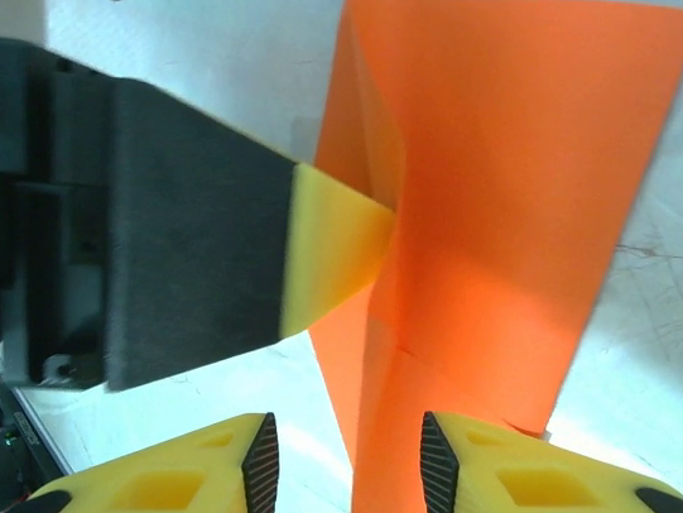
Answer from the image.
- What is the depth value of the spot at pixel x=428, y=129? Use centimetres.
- The spot at pixel x=428, y=129 sits about 13.5 centimetres away.
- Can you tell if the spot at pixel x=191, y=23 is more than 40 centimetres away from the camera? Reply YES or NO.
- NO.
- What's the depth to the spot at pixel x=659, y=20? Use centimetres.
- It's roughly 9.7 centimetres from the lens.
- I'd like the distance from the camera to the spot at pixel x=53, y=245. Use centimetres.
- Approximately 9.9 centimetres.
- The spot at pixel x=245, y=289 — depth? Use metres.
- Looks like 0.097 metres.
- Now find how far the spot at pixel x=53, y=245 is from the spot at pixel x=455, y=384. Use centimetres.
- Straight line: 10.5 centimetres.
